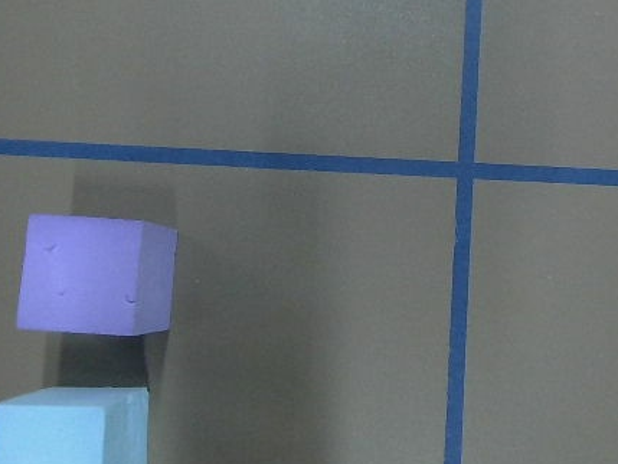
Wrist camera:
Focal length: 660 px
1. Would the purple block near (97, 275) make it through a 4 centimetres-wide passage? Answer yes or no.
No.
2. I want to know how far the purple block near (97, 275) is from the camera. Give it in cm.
34.6 centimetres.
